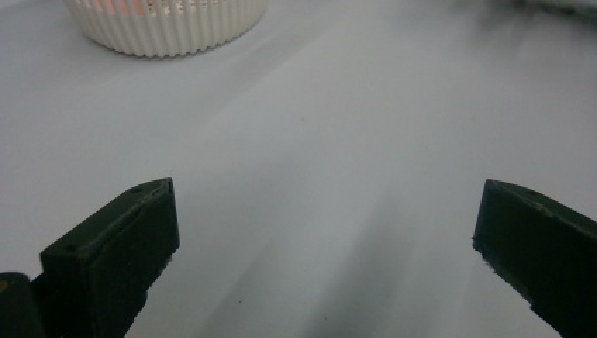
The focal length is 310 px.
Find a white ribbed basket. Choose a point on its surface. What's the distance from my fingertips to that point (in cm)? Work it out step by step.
Where the fingertips would meet: pixel (324, 189), depth: about 11.4 cm
White ribbed basket: pixel (137, 26), depth: about 18.5 cm
Forward = object depth - fingertip depth = 18.5 - 11.4 = 7.1 cm
Right of the fingertips: about -10.8 cm
Down from the fingertips: about -9.5 cm
Straight-line distance = sqrt(forward^2 + right^2 + down^2) = sqrt(7.1^2 + (-10.8)^2 + (-9.5)^2) = 16.0 cm
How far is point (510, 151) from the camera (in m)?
0.193
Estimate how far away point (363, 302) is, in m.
0.130
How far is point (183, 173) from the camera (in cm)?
15.9
